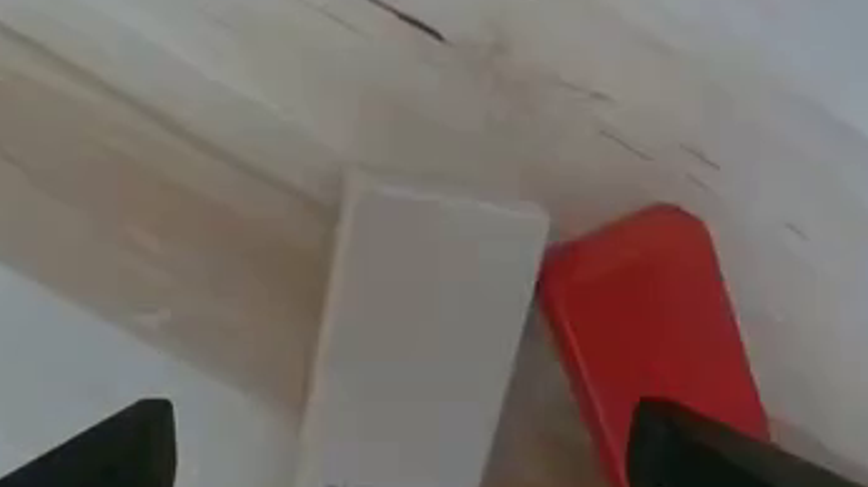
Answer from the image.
Input: Reading the picture as a north-up map, is the wood bar further south than the red block at (653, 315)?
Output: yes
Input: Is less or more of the red block at (653, 315) found on the photo's left half than on its right half?
Output: less
Input: From the camera's view, the wood bar is not on which side of the red block at (653, 315): left or right?
Output: right
Input: Suppose the image is mirrored top-to-bottom; is the red block at (653, 315) then positioned higher in it than the wood bar?
Output: no
